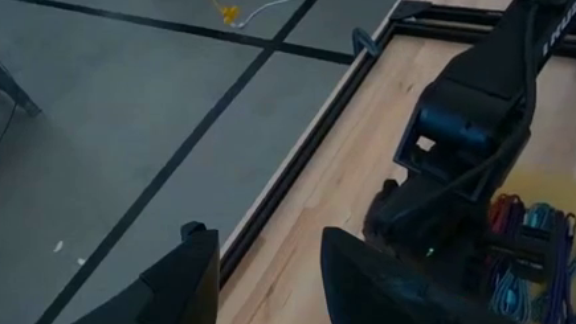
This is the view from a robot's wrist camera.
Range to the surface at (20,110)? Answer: Maybe 258.1 cm.
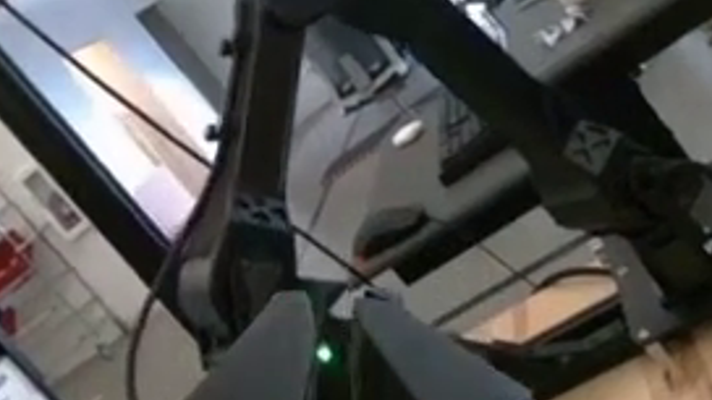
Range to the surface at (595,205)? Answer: Maybe 67.1 cm.
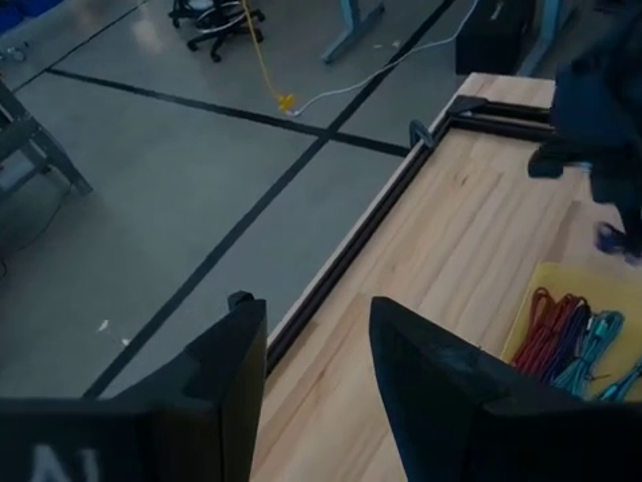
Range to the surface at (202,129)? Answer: Maybe 273.8 cm.
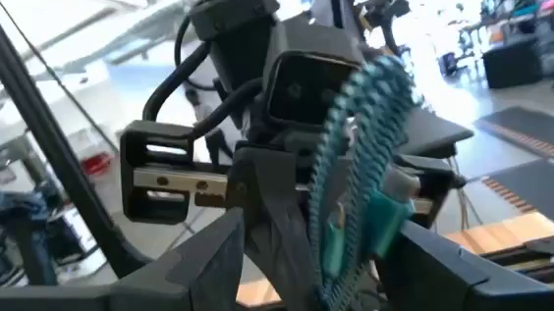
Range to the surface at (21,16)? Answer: Maybe 350.5 cm.
